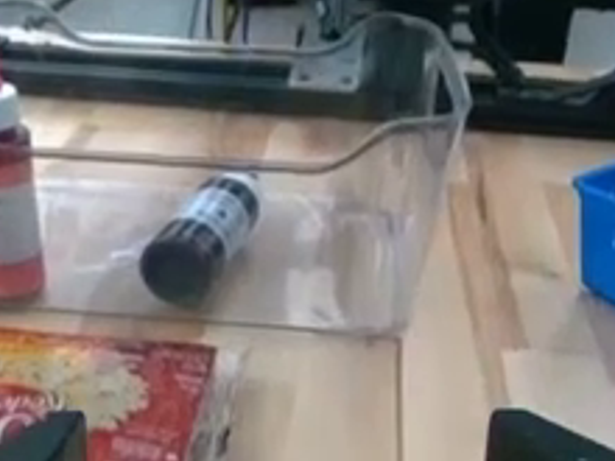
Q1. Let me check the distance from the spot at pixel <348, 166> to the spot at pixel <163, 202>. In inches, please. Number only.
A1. 3.1

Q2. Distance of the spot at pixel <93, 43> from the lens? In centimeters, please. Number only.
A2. 75.5

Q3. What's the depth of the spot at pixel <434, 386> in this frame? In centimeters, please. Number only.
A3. 38.2

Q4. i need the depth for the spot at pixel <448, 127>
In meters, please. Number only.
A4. 0.359

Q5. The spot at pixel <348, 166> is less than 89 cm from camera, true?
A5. yes

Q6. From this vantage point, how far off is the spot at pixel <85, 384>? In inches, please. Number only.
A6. 13.0

